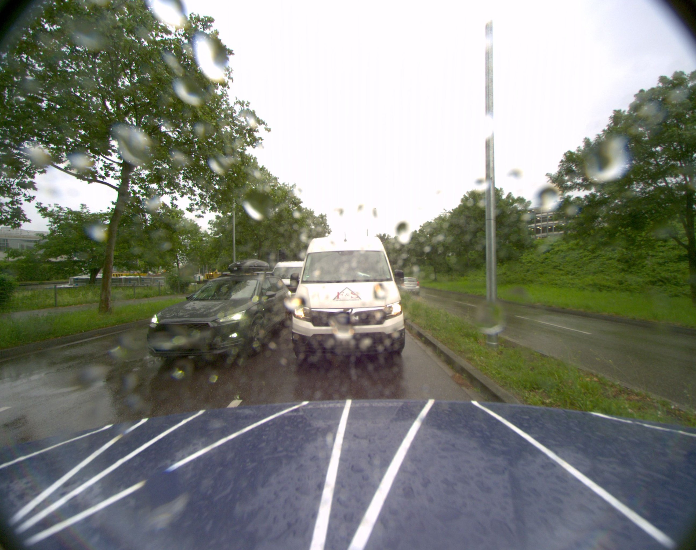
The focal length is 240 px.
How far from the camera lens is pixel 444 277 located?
44.5 meters

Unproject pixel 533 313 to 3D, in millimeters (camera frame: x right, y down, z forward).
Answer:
(9878, 1923, 13102)

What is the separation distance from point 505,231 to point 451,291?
7.08 metres

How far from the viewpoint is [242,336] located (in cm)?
438

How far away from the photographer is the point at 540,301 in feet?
43.5

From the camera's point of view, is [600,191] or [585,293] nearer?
[600,191]

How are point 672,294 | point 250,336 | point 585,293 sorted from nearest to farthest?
point 250,336 → point 672,294 → point 585,293

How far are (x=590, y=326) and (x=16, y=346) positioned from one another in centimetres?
1811

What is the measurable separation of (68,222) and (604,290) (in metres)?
43.3

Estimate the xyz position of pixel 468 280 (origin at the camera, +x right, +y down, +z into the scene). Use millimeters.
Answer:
(16416, 376, 33612)

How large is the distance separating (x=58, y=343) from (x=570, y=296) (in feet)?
74.9

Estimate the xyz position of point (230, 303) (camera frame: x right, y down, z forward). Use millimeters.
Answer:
(-2658, 582, 5451)

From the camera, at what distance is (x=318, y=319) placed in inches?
149

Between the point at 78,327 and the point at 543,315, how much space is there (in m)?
18.7

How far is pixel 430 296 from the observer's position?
1958 cm

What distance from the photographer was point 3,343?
18.2ft

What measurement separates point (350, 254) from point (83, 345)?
7.68 meters

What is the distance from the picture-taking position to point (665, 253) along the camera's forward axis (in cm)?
1626

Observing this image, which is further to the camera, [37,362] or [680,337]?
[680,337]

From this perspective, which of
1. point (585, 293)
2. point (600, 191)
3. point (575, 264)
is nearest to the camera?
point (600, 191)

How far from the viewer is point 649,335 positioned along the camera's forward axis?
790 centimetres

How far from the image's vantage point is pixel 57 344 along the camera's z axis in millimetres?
6227

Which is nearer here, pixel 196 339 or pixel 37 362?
pixel 196 339
